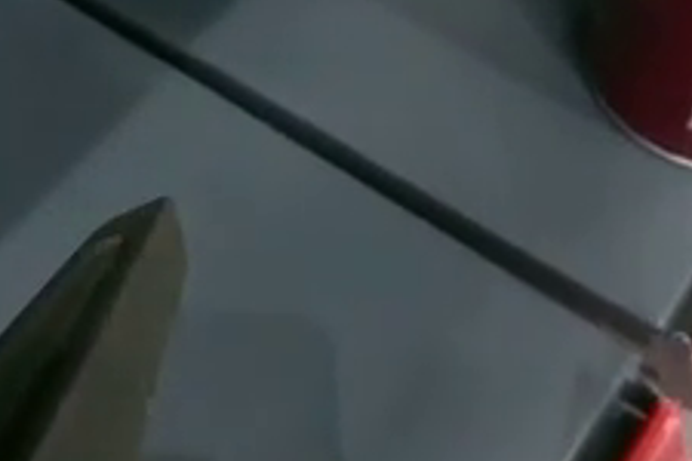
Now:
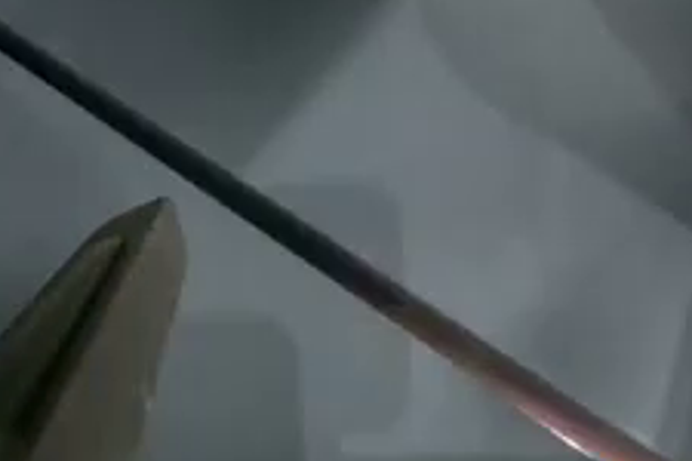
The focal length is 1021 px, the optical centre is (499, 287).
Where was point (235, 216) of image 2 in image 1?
[182, 80]
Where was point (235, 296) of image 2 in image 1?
[181, 133]
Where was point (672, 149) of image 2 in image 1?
[512, 33]
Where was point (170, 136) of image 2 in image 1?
[134, 26]
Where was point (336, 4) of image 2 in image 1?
out of view
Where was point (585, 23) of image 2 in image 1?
out of view
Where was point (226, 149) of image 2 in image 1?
[176, 34]
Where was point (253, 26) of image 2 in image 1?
out of view
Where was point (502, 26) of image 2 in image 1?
out of view
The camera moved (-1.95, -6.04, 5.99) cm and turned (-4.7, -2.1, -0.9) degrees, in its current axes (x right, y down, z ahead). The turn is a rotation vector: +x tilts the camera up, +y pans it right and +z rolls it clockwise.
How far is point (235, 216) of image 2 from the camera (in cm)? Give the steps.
Same point in image 1: (182, 80)
Lens distortion: small
Corrected for the turn = (182, 80) rotated by (4.7, 2.1, 0.9) degrees = (221, -11)
Shift in y = -11 − 216 = -227 px
Pixels from centre = -11 − 287 = -298 px
Depth = (focal length × move down − pixels from centre × move ahead) / shift = (1021 × (-6.04) − (-298) × 5.99) / (-227) = (-6166.84 − (-1785.02)) / (-227) = -4381.82 / (-227) = 19.3 cm
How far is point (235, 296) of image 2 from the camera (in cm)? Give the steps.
Same point in image 1: (181, 133)
Lens distortion: small
Corrected for the turn = (181, 133) rotated by (4.7, 2.1, 0.9) degrees = (220, 43)
Shift in y = 43 − 296 = -253 px
Pixels from centre = 43 − 287 = -244 px
Depth = (focal length × move down − pixels from centre × move ahead) / shift = (1021 × (-6.04) − (-244) × 5.99) / (-253) = (-6166.84 − (-1461.56)) / (-253) = -4705.28 / (-253) = 18.6 cm
